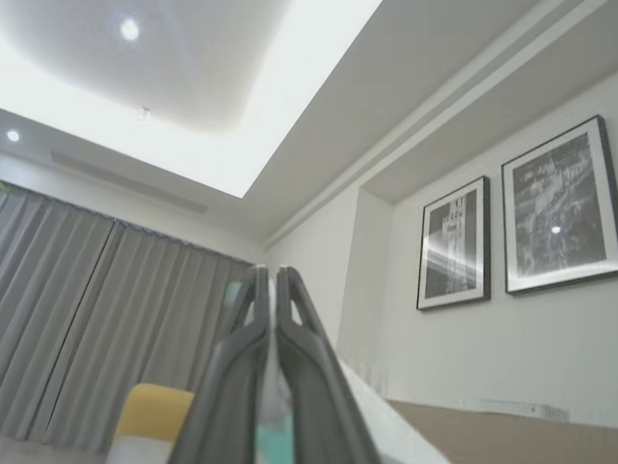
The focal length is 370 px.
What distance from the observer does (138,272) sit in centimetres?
341.5

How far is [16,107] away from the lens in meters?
2.565

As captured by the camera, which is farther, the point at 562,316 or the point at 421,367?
the point at 421,367

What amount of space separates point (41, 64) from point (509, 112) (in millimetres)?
2834

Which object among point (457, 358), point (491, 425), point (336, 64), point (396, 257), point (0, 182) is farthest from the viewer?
point (0, 182)

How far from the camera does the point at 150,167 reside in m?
3.119

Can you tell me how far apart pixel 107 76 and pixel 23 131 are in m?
1.211

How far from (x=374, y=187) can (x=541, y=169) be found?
0.971m

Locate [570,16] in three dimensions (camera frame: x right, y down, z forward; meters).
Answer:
(0.937, -0.771, 1.405)

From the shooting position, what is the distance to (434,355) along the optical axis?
5.663ft

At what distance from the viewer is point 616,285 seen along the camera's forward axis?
118.8 centimetres

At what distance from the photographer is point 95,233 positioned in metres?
3.334

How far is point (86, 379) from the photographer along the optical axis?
9.570ft

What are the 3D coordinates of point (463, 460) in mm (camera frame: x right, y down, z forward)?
(467, 693, 1110)

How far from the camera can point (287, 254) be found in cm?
333.8

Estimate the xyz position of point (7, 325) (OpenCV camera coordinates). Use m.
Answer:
(-2.526, 0.775, 2.763)

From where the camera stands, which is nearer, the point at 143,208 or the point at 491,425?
the point at 491,425

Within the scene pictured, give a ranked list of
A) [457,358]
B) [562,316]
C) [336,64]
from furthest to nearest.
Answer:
[336,64], [457,358], [562,316]

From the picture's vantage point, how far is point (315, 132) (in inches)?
95.85

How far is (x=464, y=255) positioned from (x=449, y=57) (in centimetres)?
94.5

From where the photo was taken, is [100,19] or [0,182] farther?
[0,182]

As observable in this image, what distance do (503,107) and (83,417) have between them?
143.14 inches

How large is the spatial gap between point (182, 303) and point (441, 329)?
258.4cm
